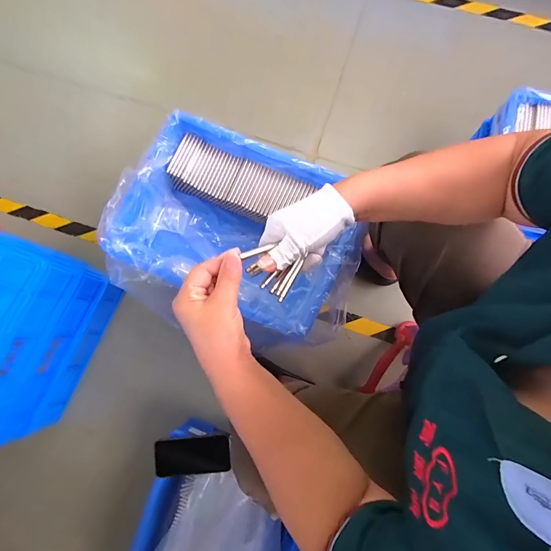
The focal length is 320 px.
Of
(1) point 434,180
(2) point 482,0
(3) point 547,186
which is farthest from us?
(2) point 482,0

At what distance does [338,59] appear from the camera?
1.13 m

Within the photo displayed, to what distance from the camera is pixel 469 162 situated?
1.113ft

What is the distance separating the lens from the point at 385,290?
842 mm

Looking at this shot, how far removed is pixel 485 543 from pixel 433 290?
0.34 meters

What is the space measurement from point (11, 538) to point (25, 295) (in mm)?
1088

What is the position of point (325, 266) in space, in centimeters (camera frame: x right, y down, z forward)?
(9.0, -1.6, 56.9)

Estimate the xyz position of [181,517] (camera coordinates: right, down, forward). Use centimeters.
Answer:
(-19.3, 49.6, 65.1)

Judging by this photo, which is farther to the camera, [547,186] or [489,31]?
[489,31]

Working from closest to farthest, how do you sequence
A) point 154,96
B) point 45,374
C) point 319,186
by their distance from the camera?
point 319,186 → point 45,374 → point 154,96

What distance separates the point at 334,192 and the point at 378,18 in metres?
1.06

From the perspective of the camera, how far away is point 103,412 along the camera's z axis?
2.795 feet

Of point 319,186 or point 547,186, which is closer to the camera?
point 547,186

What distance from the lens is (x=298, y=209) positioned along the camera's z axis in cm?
34.5

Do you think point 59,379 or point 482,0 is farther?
point 482,0

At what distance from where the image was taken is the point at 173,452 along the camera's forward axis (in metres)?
0.68

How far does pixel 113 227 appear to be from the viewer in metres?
0.56

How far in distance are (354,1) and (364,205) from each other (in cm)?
105.5

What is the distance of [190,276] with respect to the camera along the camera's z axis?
1.053ft

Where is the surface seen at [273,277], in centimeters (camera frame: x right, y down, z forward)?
(-0.2, 0.2, 35.8)

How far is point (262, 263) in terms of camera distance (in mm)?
336

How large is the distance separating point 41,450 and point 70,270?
46.75 inches

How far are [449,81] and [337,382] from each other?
3.632 feet
